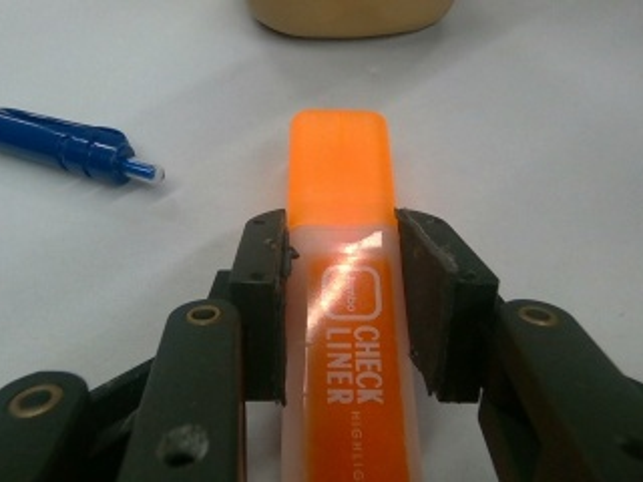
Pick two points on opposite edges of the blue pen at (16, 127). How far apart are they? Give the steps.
True size ≈ 1.3 cm
Opposite edges: (9, 153), (22, 110)
Size in pixels = √((22 − 9)² + (153 − 110)²) = 45 px
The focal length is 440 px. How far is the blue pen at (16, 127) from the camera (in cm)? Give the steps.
Depth = focal length × true size ÷ size in pixels = 440 × 1.3 ÷ 45 = 12.7 cm
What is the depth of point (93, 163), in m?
0.119
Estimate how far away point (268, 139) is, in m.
0.134
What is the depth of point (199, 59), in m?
0.152
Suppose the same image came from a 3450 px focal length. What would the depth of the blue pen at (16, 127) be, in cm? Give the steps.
Depth = focal length × true size ÷ size in pixels = 3450 × 1.3 ÷ 45 = 99.7 cm
